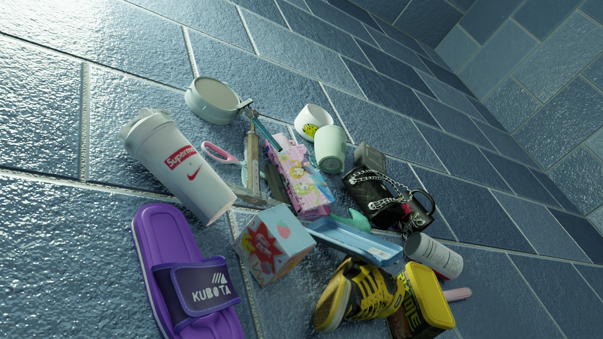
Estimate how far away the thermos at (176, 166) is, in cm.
74.1
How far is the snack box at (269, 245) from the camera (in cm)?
72.9
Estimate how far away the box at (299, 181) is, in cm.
96.0
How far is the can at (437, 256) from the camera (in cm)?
103.4
